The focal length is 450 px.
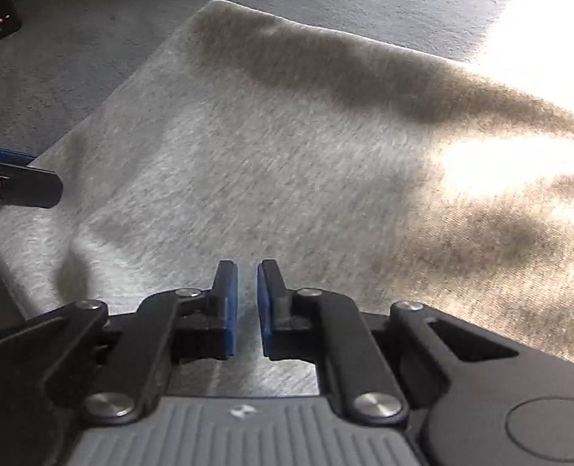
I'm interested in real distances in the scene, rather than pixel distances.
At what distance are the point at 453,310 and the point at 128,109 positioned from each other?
21.2 centimetres

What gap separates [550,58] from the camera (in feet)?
0.926

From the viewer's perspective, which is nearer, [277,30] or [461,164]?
[461,164]

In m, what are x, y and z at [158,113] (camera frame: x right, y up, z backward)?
(-0.075, 0.070, -0.253)

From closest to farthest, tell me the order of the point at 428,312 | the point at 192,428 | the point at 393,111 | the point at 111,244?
1. the point at 192,428
2. the point at 428,312
3. the point at 111,244
4. the point at 393,111

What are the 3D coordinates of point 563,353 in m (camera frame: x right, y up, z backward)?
(0.116, -0.054, -0.161)

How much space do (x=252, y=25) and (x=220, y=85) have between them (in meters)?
0.048

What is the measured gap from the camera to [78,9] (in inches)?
15.28

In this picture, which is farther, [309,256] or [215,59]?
[215,59]

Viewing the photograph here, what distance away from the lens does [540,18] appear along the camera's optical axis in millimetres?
312

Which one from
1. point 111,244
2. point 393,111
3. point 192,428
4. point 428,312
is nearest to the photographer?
point 192,428

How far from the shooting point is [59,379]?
0.065m

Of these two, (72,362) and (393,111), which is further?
(393,111)

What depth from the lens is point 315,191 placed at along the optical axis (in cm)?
21.6

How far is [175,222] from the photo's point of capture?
0.200m

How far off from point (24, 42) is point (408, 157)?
1.254 feet

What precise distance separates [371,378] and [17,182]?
18.8 cm

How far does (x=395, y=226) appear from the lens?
0.201 meters

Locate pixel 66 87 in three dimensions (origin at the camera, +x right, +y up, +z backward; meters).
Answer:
(-0.173, 0.111, -0.312)

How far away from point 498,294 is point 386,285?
0.163 feet

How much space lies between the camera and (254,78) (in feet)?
0.852

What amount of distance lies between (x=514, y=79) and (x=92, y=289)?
0.933 ft

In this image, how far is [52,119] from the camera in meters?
0.292
